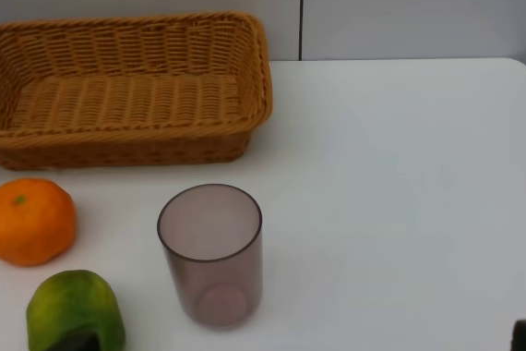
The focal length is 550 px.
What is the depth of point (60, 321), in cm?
36.4
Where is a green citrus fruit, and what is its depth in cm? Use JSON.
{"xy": [73, 301], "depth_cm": 37.3}
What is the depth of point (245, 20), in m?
0.61
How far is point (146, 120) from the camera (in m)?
0.61
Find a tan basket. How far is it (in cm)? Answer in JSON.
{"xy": [157, 89], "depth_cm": 64.6}
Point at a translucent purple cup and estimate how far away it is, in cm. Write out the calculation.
Pixel: (209, 227)
Edge pixels: (209, 184), (209, 325)
Size in pixels = 325 - 184 = 141 px
Physical size ~ 10.6 cm
Distance from the camera = focal length * physical size / size in pixels = 550 * 10.6 / 141 = 41.3 cm
